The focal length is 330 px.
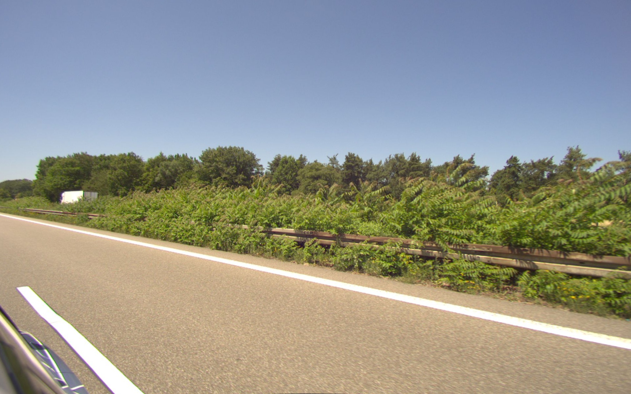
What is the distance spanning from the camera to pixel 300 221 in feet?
30.4

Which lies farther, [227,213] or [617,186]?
[227,213]

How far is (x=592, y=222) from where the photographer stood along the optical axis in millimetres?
4865

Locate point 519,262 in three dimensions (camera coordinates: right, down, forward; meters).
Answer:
(3.30, 1.03, 5.18)

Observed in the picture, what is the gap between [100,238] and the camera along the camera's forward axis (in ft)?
43.3

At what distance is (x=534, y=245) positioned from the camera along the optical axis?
516cm

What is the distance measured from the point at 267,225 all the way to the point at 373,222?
3.10 metres

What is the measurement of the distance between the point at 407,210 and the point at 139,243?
9.23m

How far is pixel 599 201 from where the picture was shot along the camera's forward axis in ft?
16.5

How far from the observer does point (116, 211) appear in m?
16.7

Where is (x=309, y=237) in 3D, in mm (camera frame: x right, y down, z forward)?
(-35, 1024, 8217)

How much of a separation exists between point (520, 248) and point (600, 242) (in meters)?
1.00

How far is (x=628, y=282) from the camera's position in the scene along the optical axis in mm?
4068

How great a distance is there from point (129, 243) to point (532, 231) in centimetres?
1163

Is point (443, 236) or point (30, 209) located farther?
point (30, 209)

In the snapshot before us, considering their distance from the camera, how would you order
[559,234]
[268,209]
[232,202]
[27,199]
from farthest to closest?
[27,199], [232,202], [268,209], [559,234]

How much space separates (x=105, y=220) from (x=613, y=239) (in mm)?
19542

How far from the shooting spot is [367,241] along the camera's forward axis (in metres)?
6.99

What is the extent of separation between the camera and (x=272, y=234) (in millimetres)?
9132

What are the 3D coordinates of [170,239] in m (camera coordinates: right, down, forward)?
(-4.89, 1.47, 11.47)

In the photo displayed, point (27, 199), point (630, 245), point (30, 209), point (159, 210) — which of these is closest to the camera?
point (630, 245)

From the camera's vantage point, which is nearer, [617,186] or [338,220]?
[617,186]

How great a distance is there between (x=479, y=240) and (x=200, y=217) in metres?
9.00
